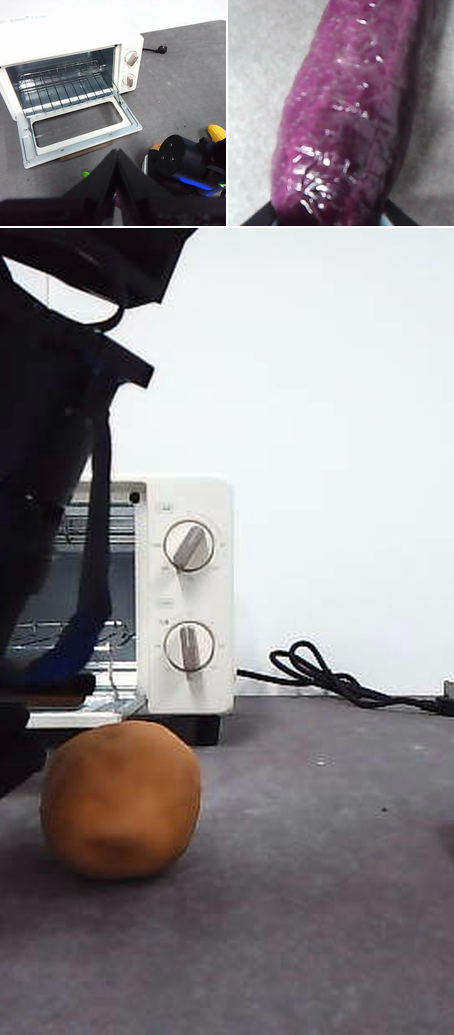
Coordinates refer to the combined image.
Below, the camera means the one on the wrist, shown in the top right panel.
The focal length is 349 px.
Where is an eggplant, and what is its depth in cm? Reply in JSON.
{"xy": [348, 111], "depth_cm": 10.2}
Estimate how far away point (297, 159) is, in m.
0.102
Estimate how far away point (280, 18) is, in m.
0.148
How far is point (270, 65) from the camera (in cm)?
14.6
